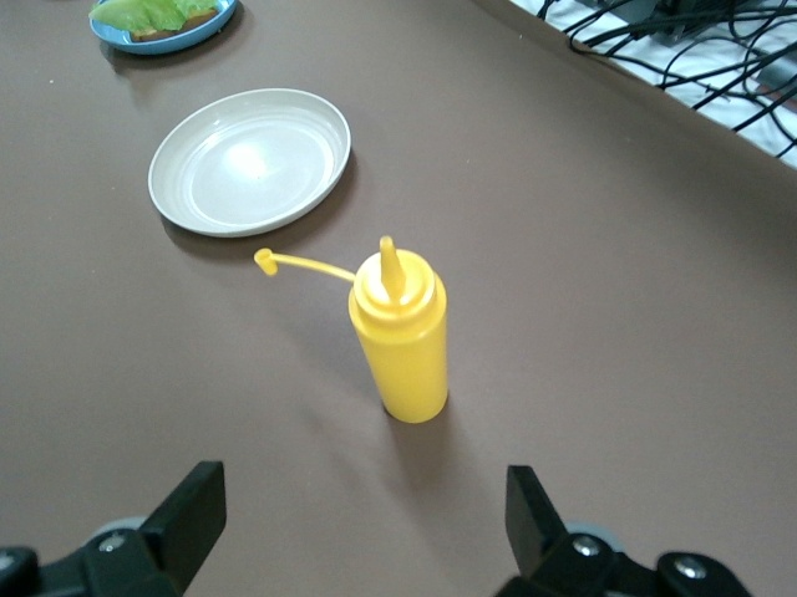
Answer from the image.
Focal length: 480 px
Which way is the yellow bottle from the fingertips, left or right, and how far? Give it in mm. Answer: right 11
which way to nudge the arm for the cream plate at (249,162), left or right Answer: left
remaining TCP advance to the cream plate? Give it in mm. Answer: 345
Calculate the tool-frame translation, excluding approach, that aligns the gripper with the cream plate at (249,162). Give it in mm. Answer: left 140 / up 162
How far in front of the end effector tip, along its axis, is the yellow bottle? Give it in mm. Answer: 65
